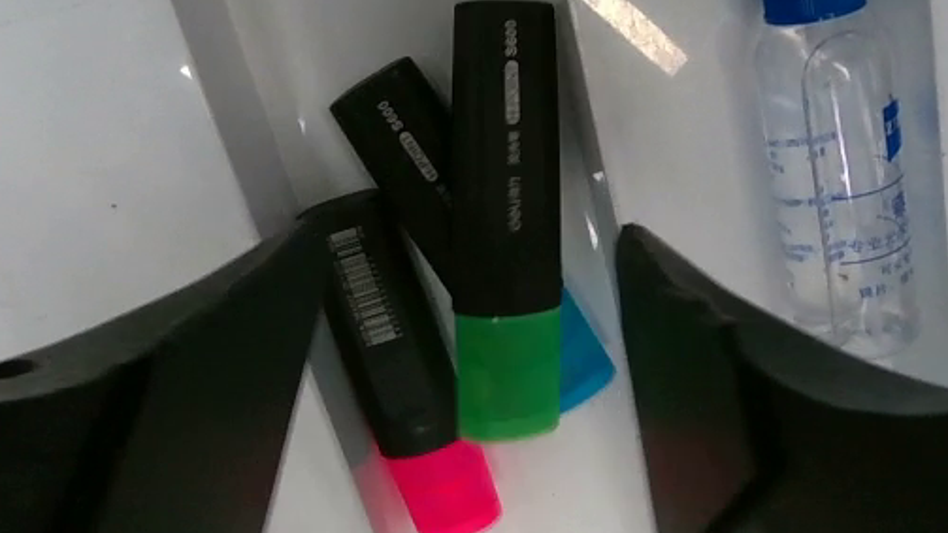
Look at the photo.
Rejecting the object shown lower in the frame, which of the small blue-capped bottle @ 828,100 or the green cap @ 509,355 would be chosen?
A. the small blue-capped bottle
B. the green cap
A. the small blue-capped bottle
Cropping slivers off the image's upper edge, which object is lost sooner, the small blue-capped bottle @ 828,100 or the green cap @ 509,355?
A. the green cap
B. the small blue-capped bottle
B. the small blue-capped bottle
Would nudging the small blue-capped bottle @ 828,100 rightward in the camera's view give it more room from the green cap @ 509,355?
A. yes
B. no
A. yes
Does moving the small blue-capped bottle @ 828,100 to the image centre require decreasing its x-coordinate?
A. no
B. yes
B. yes
